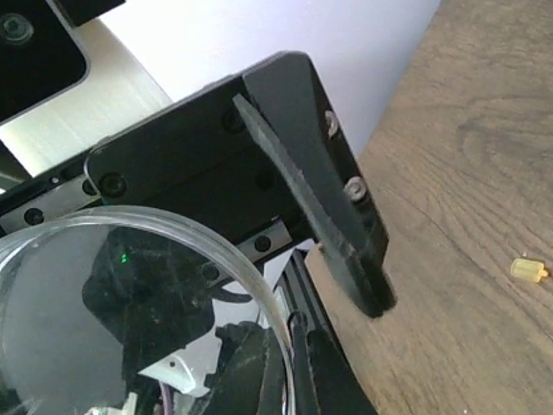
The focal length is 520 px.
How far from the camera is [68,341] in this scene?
111 mm

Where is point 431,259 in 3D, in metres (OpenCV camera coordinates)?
(0.153, 0.050, 0.514)

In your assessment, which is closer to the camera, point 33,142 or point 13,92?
point 13,92

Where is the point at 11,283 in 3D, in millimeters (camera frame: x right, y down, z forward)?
(-55, 16, 108)

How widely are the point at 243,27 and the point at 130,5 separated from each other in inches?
6.23

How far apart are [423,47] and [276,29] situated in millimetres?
210

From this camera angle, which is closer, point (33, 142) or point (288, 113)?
point (288, 113)

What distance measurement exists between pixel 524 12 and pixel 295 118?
499 mm

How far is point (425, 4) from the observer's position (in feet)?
2.47

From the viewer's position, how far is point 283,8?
2.383 feet

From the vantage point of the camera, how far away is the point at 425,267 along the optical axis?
1.704 feet

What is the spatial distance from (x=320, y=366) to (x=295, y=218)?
0.10 metres

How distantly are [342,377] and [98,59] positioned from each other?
123mm

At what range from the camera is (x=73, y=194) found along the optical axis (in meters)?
0.16

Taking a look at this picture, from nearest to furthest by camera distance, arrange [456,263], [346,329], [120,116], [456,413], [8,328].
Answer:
[8,328] < [120,116] < [456,413] < [456,263] < [346,329]

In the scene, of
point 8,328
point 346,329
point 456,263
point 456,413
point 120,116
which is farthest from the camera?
point 346,329

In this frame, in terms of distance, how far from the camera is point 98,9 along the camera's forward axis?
139 mm

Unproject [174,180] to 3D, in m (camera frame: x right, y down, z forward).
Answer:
(-0.030, -0.008, 0.154)

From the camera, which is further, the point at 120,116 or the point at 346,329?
the point at 346,329

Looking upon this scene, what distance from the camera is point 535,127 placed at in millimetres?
442

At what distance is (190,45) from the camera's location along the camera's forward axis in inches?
28.56

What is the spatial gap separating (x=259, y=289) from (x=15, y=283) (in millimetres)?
53

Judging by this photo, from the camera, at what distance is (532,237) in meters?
0.40
